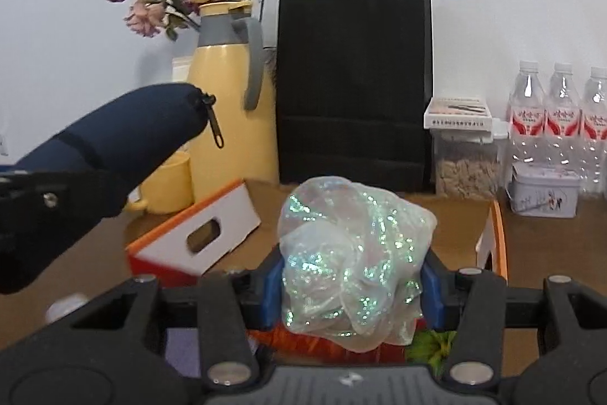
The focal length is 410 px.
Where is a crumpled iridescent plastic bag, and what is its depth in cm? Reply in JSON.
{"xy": [352, 265], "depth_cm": 11.6}
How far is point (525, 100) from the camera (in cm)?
65.0
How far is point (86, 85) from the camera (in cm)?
98.6
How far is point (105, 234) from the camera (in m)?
0.52
